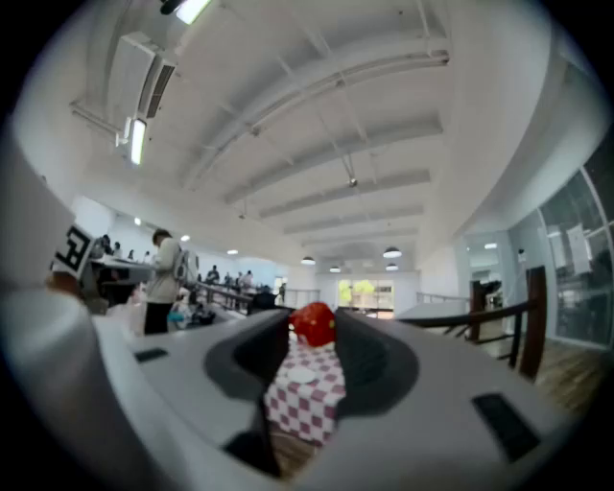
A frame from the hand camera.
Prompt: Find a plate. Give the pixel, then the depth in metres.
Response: (303, 375), 0.67 m

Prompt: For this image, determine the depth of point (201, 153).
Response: Along the camera's viewing axis, point (201, 153) is 2.42 m out.

